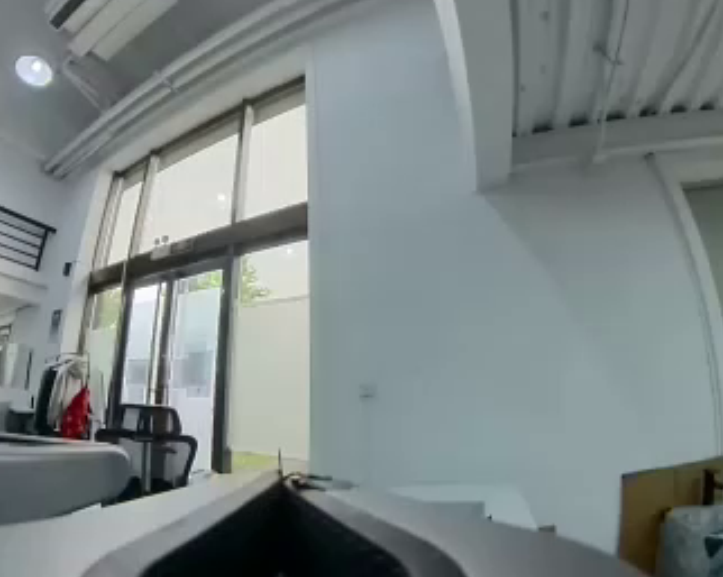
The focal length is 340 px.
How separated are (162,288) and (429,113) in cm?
295.7

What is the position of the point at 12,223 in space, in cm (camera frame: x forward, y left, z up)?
(343.2, 519.8, 108.8)

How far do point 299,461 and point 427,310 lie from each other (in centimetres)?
137.5

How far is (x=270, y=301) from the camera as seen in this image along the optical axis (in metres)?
2.684

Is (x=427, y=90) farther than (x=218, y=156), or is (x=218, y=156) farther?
(x=218, y=156)

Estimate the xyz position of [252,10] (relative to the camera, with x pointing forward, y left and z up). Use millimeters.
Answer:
(3100, 1059, 3173)

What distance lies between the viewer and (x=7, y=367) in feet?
9.977

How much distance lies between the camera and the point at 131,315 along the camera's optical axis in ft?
10.657

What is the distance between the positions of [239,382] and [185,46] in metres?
4.079

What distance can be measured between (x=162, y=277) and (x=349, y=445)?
2.624m

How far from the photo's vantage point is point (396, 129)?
239.3 cm

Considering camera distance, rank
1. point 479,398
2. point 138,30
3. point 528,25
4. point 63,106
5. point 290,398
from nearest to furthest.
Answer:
1. point 528,25
2. point 479,398
3. point 290,398
4. point 138,30
5. point 63,106

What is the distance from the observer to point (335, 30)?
299.8cm

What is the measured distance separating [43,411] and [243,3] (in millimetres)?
5064

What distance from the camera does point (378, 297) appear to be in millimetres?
2083

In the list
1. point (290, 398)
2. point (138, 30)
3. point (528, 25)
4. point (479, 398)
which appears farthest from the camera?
point (138, 30)

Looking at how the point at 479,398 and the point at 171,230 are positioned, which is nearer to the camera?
the point at 479,398

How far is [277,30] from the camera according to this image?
299.5cm

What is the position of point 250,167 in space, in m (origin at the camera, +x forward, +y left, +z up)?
(3.270, 1.106, 1.270)

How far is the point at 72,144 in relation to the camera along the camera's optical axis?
3.750 meters

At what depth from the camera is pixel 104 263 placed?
3.800 m

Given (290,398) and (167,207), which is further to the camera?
(167,207)

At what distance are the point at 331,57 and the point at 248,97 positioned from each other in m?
1.234
